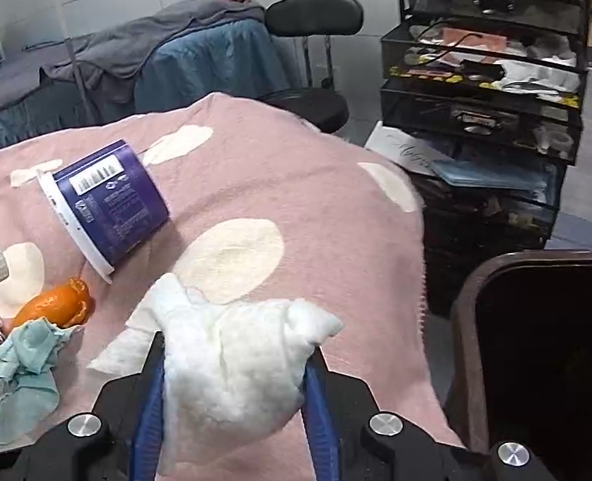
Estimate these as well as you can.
pixel of the blanket: x=297, y=220
teal cloth pixel: x=23, y=368
orange peel (x, y): x=58, y=304
black cart in view: Yes
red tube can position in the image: Not in view
